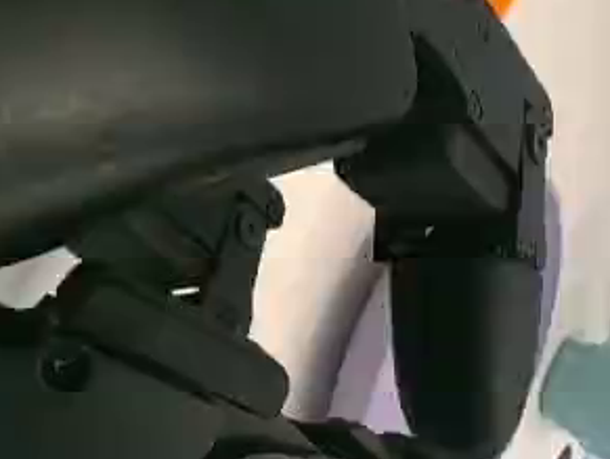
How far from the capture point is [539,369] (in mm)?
574

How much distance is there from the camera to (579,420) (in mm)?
574

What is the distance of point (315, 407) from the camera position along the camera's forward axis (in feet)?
1.066

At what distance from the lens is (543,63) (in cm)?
40.9

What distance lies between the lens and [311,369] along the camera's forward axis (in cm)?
31.3
